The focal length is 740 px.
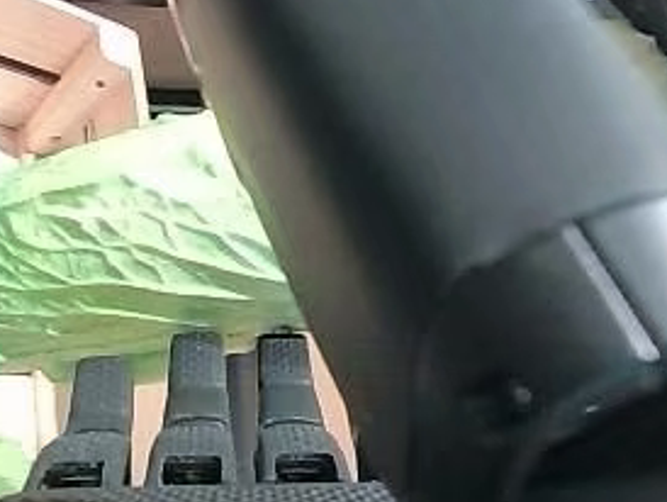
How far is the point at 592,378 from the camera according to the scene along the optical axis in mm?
53

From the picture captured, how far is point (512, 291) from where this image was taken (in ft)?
0.18

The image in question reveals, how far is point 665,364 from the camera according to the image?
0.05 metres

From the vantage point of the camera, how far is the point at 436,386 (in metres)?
0.06

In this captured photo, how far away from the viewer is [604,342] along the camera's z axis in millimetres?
53

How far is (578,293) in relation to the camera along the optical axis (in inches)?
2.15

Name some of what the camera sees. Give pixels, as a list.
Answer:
- green leaves (93, 232)

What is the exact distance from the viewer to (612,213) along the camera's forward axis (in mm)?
56
